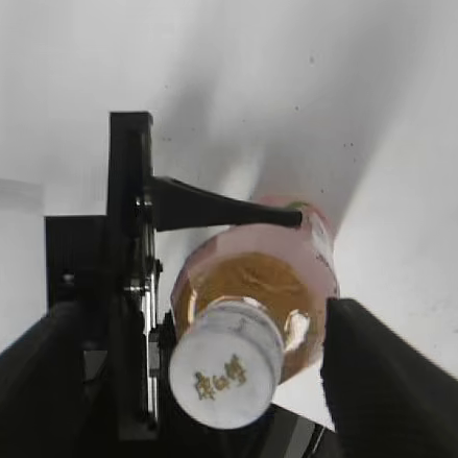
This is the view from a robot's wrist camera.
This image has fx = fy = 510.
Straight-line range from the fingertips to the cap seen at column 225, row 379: 2 cm.
